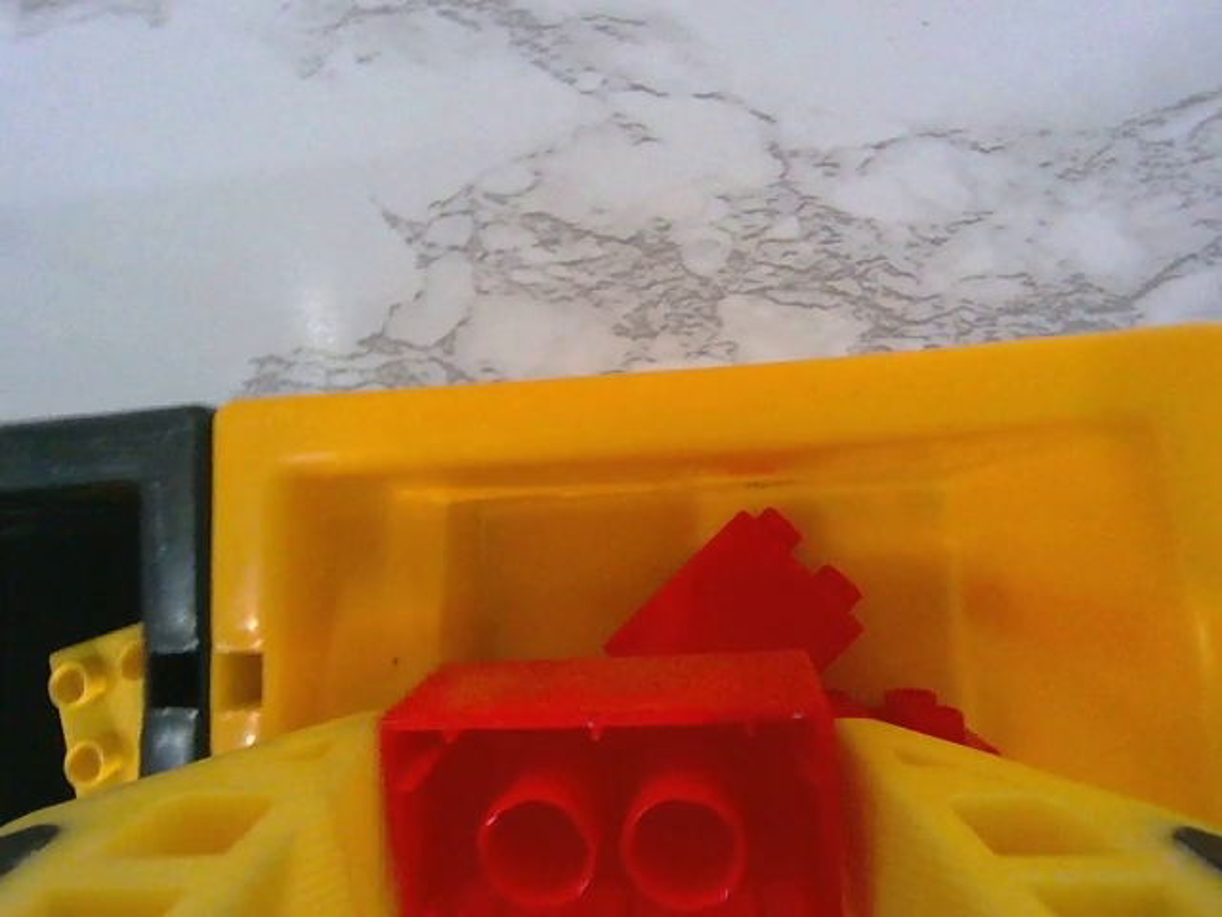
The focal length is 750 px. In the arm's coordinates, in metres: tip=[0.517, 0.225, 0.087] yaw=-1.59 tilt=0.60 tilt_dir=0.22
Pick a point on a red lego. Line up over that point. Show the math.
Red lego: at (611, 784)
Spot straight below the gripper: (615, 755)
Error right in the picture: about 0.002 m
Error up in the picture: about 0.000 m
Picture right, in the arm's axes = (cos(yaw), sin(yaw)) = (cos(-1.59), sin(-1.59)) = (-0.019, -1.000)
Picture up, in the arm's axes = (-sin(yaw), cos(yaw)) = (1.000, -0.019)
Move = error right * picture right + error up * picture up = 0.002 * (-0.019, -1.000) + 0.000 * (1.000, -0.019) = (0.000, -0.002) m
Goal = tip + move = (0.517, 0.225) + (0.000, -0.002) = (0.517, 0.223) m
Distance to move = sqrt(0.000^2 + (-0.002)^2) = 0.002 m
Already lined up (within 0.02 m)? 0.002 < 0.02, so yes
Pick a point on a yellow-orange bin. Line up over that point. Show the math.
Yellow-orange bin: at (667, 411)
Spot straight below the gripper: (615, 755)
Error right in the picture: about 0.008 m
Error up in the picture: about 0.041 m
Picture right, in the arm's axes = (cos(yaw), sin(yaw)) = (cos(-1.59), sin(-1.59)) = (-0.019, -1.000)
Picture up, in the arm's axes = (-sin(yaw), cos(yaw)) = (1.000, -0.019)
Move = error right * picture right + error up * picture up = 0.008 * (-0.019, -1.000) + 0.041 * (1.000, -0.019) = (0.041, -0.009) m
Goal = tip + move = (0.517, 0.225) + (0.041, -0.009) = (0.558, 0.216) m
Distance to move = sqrt(0.041^2 + (-0.009)^2) = 0.042 m
Already lined up (within 0.02 m)? 0.042 >= 0.02, so no
